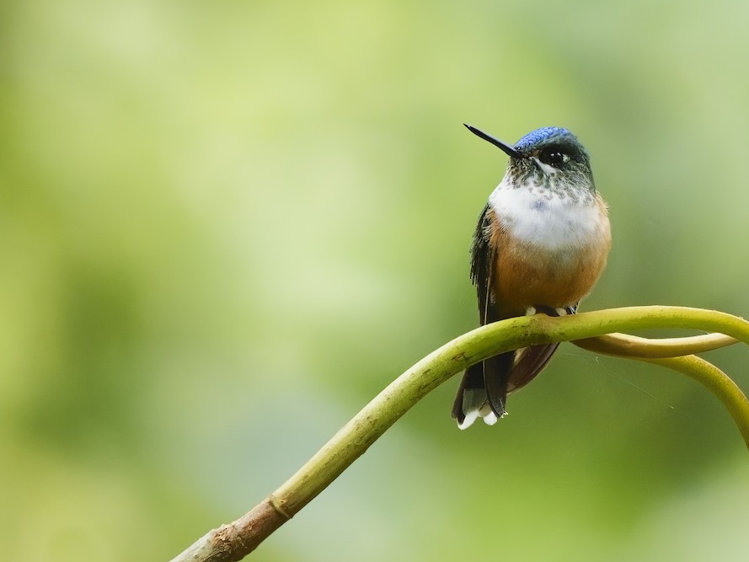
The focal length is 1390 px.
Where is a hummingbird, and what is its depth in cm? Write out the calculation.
Pixel: (532, 258)
Edges: (489, 425), (565, 131)
Size in pixels = √((565 − 489)² + (425 − 131)²) = 304 px
Actual size ≈ 7.4 cm
Depth = focal length × actual size ÷ size in pixels = 1390 × 7.4 ÷ 304 = 33.8 cm
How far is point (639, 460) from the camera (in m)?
0.421
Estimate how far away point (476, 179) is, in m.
0.434
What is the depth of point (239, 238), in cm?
46.2
